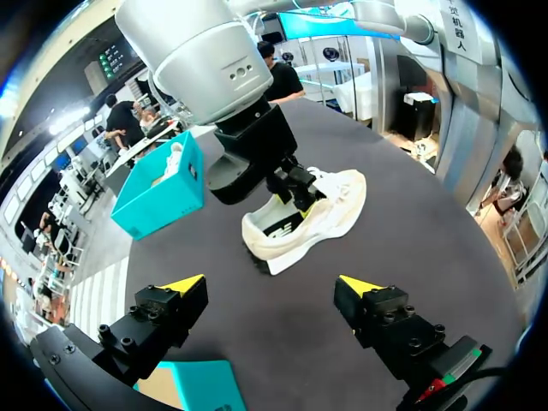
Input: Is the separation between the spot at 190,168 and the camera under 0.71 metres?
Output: Yes
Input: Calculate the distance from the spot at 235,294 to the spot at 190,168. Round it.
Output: 40 centimetres
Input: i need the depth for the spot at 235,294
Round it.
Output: It's 32 centimetres away.
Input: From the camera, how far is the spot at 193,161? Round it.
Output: Looks like 57 centimetres.
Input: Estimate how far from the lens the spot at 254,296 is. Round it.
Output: About 31 centimetres.
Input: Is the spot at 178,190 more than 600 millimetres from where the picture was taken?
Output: No
